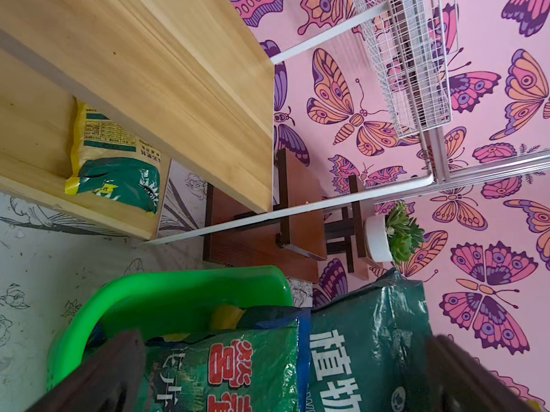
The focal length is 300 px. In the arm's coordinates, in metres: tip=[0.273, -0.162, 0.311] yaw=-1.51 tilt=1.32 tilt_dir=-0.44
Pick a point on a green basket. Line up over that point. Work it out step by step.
Green basket: at (119, 303)
Going straight down, the gripper lands at: (96, 358)
Offset right in the image ≈ 0.089 m
Offset up in the image ≈ 0.049 m
Image right, in the arm's axes = (cos(yaw), sin(yaw)) = (cos(-1.51), sin(-1.51)) = (0.061, -0.998)
Image up, in the arm's axes = (-sin(yaw), cos(yaw)) = (0.998, 0.061)
Move = offset right × image right + offset up × image up = 0.089 × (0.061, -0.998) + 0.049 × (0.998, 0.061) = (0.054, -0.086) m
New position = tip + move = (0.273, -0.162) + (0.054, -0.086) = (0.327, -0.248) m
Distance to move = √(0.054² + (-0.086)²) = 0.102 m
Lined up already (within 0.02 m)? 0.102 ≥ 0.02, so no
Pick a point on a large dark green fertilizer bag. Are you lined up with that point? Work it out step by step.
Large dark green fertilizer bag: at (369, 395)
Going straight down, the gripper lands at: (96, 358)
Offset right in the image ≈ 0.197 m
Offset up in the image ≈ -0.019 m
Image right, in the arm's axes = (cos(yaw), sin(yaw)) = (cos(-1.51), sin(-1.51)) = (0.061, -0.998)
Image up, in the arm's axes = (-sin(yaw), cos(yaw)) = (0.998, 0.061)
Move = offset right × image right + offset up × image up = 0.197 × (0.061, -0.998) + (-0.019) × (0.998, 0.061) = (-0.007, -0.198) m
New position = tip + move = (0.273, -0.162) + (-0.007, -0.198) = (0.266, -0.360) m
Distance to move = √((-0.007)² + (-0.198)²) = 0.198 m
Lined up (within 0.02 m)? 0.198 ≥ 0.02, so no
